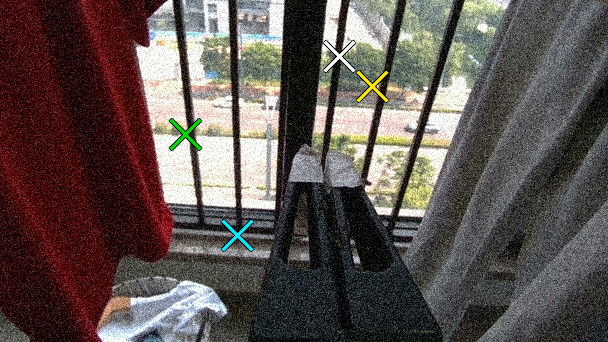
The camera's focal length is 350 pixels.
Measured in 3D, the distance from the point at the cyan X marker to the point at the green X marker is 15.0 in.
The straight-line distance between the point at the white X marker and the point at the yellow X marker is 5.0 in.
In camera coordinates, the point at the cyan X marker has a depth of 47.4 in.
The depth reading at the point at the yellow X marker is 38.1 in.
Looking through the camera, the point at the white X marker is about 36.0 in away.
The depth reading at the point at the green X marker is 42.0 in.
